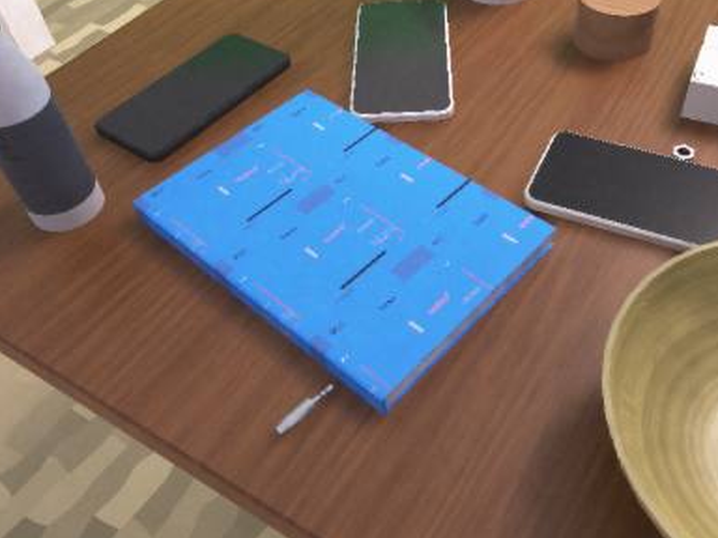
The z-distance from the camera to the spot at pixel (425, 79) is 53.7cm.
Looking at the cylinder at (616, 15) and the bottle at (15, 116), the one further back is the cylinder.
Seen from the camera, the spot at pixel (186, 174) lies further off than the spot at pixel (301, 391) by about 9.7cm.
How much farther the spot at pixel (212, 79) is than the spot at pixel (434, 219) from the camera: 12.7cm.
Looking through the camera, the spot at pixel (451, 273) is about 40.7cm away.
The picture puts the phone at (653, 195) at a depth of 43.8cm.
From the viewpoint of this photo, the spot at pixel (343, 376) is 38.3cm away.
